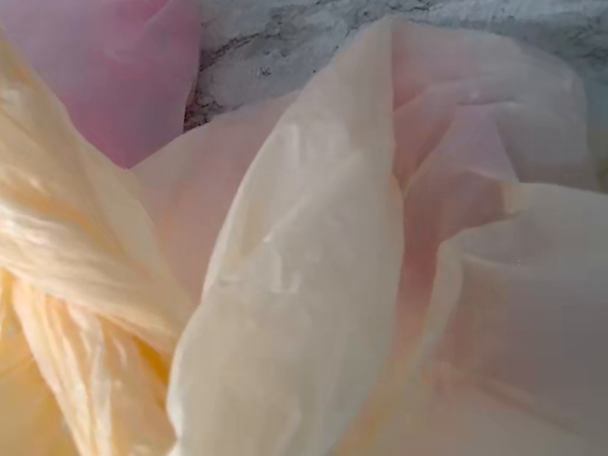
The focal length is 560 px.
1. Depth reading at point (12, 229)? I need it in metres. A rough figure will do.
0.09 m
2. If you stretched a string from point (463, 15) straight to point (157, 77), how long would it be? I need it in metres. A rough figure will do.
0.17 m
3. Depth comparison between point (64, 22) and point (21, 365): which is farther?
point (64, 22)
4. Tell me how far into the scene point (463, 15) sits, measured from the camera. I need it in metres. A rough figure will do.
0.31 m
